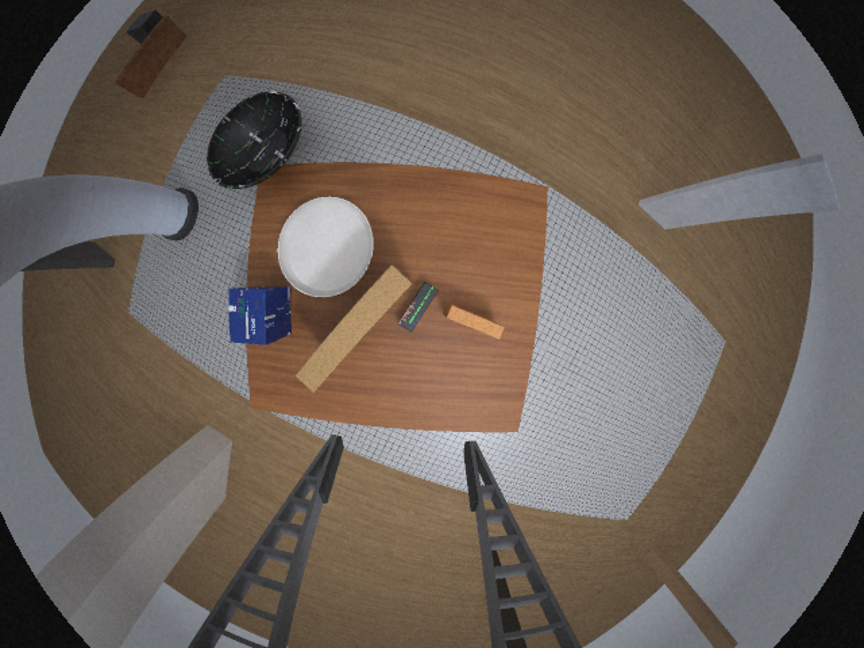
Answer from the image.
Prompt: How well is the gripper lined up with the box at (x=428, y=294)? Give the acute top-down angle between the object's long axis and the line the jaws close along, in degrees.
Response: 59

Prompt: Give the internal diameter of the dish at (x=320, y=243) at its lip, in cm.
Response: 13

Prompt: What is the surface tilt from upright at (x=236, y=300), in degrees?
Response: 90

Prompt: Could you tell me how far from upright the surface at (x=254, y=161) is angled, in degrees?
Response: 89

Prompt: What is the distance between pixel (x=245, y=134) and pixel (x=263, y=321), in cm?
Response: 31

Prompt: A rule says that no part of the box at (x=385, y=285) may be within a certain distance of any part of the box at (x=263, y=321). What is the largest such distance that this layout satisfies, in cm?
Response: 6

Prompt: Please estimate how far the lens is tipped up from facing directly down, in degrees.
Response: 9

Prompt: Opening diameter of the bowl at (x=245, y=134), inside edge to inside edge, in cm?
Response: 15

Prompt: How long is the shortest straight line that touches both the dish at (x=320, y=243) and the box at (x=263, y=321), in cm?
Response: 1

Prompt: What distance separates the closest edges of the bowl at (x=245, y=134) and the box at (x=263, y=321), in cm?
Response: 14

